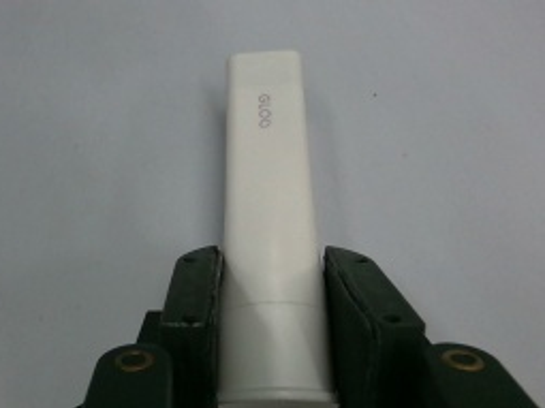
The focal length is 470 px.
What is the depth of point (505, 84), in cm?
14.9
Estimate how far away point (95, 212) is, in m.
0.123
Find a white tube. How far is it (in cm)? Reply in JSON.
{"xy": [274, 362], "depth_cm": 7.2}
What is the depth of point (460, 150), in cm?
13.7
